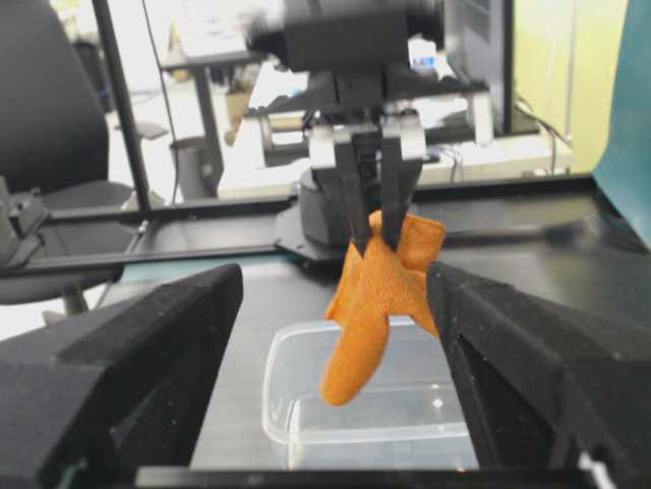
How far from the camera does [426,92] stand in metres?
0.411

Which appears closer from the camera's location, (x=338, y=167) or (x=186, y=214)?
(x=338, y=167)

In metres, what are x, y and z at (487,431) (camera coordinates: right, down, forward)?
(0.030, 0.032, 0.118)

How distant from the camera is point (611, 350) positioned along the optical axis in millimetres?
88

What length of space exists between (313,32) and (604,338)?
12.91 inches

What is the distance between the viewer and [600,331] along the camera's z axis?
9.7cm

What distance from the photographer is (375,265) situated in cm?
38.2

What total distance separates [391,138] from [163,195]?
65.8 centimetres

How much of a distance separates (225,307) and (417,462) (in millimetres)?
363

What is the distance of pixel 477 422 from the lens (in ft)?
0.399

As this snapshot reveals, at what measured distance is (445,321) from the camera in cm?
14.1

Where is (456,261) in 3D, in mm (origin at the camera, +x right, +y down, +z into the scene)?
(155, 8, 761)

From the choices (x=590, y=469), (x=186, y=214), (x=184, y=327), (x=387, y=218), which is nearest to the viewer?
(x=590, y=469)

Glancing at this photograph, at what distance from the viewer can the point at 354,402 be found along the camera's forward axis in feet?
1.858

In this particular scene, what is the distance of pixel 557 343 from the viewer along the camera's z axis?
3.61 inches

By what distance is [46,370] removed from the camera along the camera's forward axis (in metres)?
0.084

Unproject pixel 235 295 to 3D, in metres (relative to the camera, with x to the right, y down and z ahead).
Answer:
(-0.020, 0.010, 0.152)

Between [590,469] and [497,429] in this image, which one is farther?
[497,429]

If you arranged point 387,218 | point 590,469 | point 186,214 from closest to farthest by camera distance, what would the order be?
point 590,469
point 387,218
point 186,214

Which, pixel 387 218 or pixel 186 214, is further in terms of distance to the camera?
pixel 186 214
